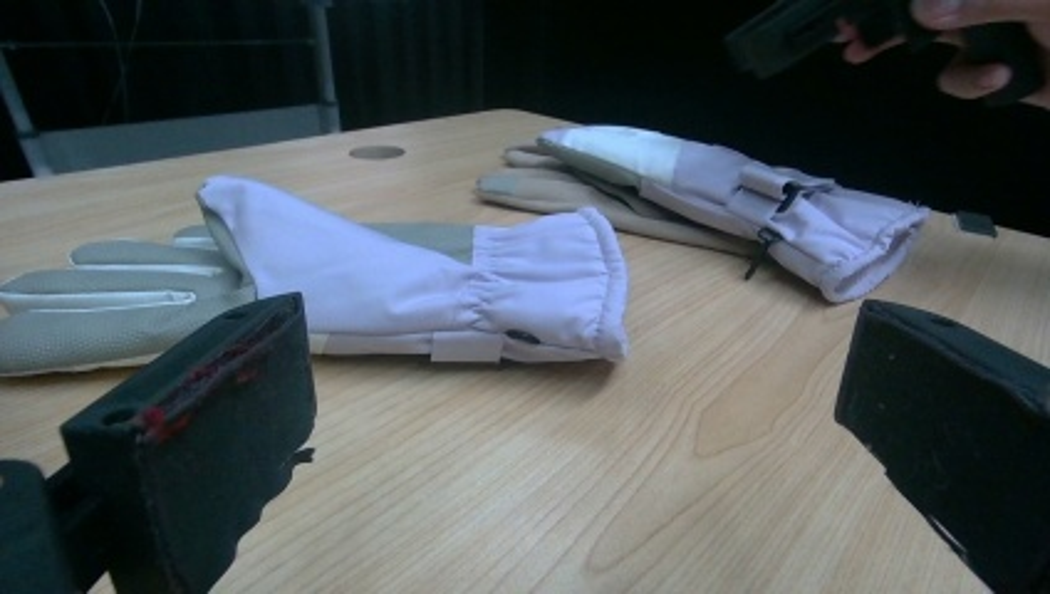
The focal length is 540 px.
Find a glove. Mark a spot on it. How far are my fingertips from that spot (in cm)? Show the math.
Where the fingertips would meet: at (571, 333), depth ≈ 11.4 cm
Glove: at (835, 231), depth ≈ 27.7 cm
Ahead = object depth - fingertip depth = 27.7 - 11.4 = 16.3 cm
Right of the fingertips ≈ 15.1 cm
Down from the fingertips ≈ -4.2 cm
Total distance = √(ahead² + right² + down²) = √(16.3² + 15.1² + (-4.2)²) = 22.6 cm
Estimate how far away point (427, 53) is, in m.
1.110
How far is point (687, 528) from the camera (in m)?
0.155
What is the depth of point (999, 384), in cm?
6.1
